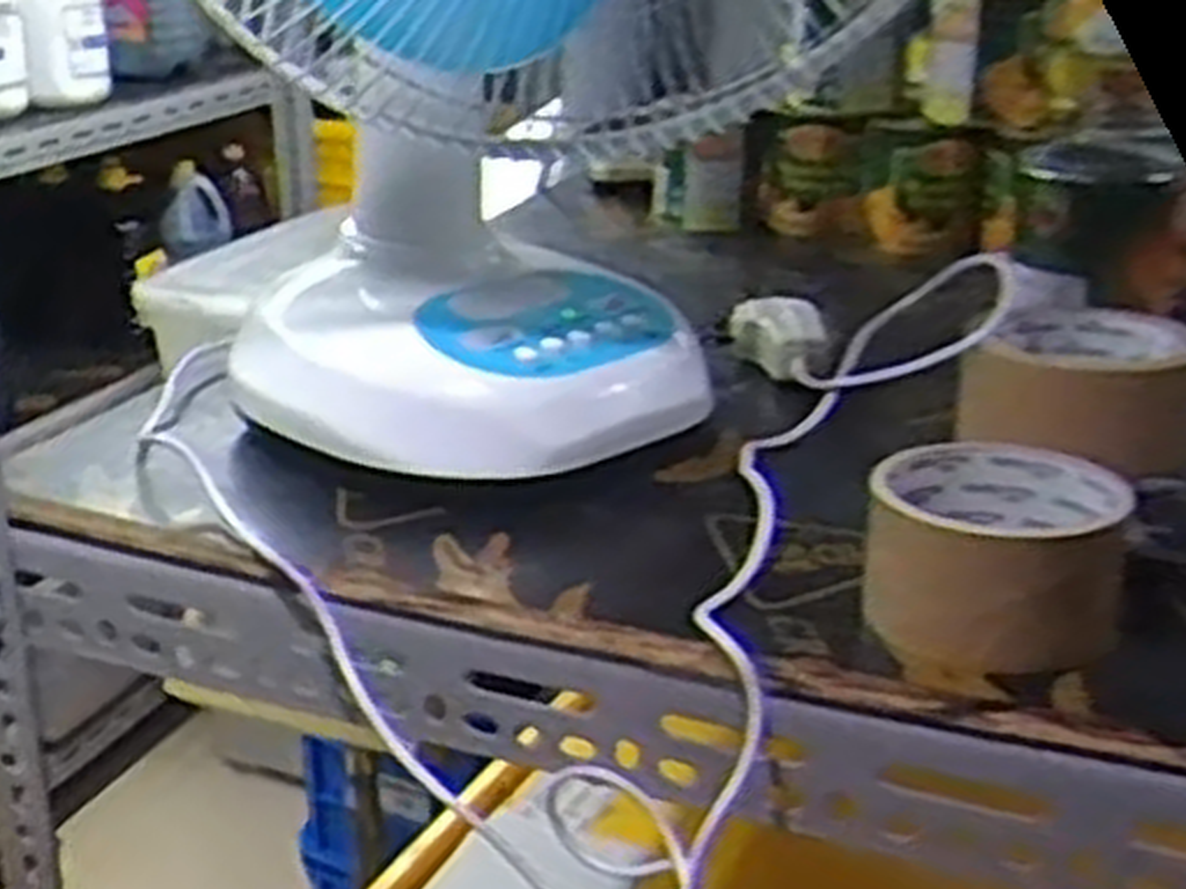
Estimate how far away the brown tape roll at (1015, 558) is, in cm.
52.2
